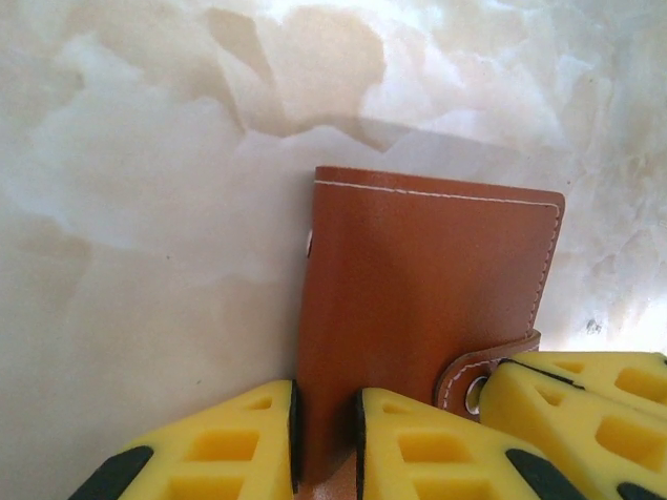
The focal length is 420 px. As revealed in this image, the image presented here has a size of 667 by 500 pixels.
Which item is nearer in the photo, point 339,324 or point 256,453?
point 256,453

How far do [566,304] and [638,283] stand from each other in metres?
0.064

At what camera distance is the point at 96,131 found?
0.212 feet

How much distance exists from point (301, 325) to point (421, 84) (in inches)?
2.51

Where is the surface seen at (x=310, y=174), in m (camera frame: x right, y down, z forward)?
(-0.005, -0.016, 0.087)

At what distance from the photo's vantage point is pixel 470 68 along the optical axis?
0.354 feet

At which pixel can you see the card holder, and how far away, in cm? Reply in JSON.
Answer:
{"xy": [428, 284], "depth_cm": 9.2}

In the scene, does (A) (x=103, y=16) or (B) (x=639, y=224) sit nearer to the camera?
(A) (x=103, y=16)

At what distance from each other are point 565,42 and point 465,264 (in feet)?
0.281

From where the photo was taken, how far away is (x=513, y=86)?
0.390ft

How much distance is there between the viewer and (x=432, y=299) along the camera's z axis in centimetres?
9.4

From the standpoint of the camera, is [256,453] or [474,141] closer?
[256,453]

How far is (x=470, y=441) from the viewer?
0.217 feet

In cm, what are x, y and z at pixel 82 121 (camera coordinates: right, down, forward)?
(-3.9, -2.0, 6.3)

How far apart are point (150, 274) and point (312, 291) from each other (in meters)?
0.030

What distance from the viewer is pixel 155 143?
0.070m

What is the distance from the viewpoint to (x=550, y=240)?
0.111m

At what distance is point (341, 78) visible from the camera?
0.287 ft
